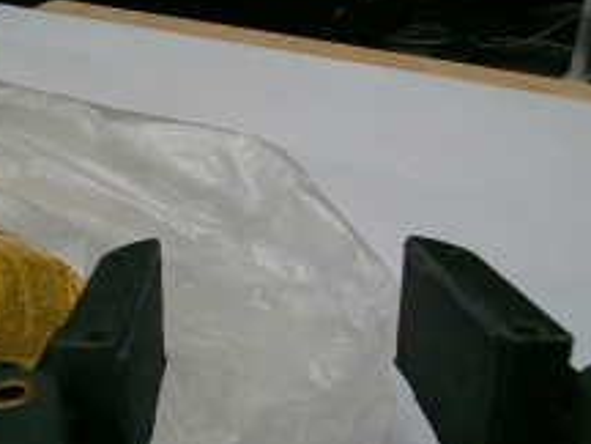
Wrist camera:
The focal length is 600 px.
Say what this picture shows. It shows a gripper's two fingers in front of a crumpled clear plastic bag on a pale surface.
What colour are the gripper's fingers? The gripper's fingers are black.
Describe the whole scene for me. Two dark gripper fingers reach in from the bottom of the view over a pale surface. A crumpled, see-through plastic bag lies across the left and middle, with part of a yellow printed item at the left edge. Behind the surface is a light brown edge and a dark background.
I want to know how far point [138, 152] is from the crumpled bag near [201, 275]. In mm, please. About 59 millimeters.
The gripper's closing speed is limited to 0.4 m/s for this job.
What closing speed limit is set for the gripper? The gripper's closing speed limit is 0.4 m/s.
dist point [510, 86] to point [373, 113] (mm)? Looks like 103 millimeters.
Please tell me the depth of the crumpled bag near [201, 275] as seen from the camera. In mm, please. Looks like 204 millimeters.
